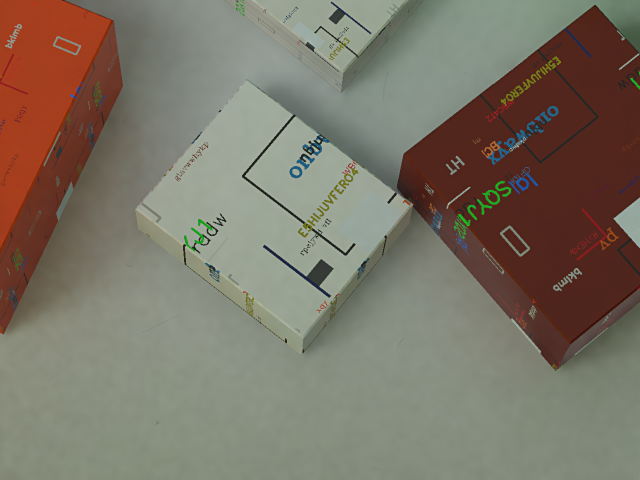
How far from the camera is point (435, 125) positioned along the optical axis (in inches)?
39.13

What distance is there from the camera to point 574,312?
92.4cm

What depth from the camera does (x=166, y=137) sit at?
98.9 cm

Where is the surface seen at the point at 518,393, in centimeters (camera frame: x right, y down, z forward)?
(8.2, 6.4, 96.1)

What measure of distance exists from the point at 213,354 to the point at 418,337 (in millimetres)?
86

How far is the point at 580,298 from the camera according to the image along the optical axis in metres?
0.925

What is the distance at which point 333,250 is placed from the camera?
37.24 inches

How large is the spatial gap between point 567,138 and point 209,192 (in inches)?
5.82

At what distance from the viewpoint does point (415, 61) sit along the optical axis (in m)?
1.002

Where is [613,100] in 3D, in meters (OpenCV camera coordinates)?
(0.120, -0.057, 0.950)

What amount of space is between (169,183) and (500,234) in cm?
13.7

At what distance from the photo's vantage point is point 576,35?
958 mm

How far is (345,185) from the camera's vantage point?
3.130 feet

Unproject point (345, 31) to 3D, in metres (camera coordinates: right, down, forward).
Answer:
(0.011, -0.088, 0.976)

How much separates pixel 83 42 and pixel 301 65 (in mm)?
118

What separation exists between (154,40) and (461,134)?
14.8cm

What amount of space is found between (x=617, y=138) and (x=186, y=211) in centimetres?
17.8

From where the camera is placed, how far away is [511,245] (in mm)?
931
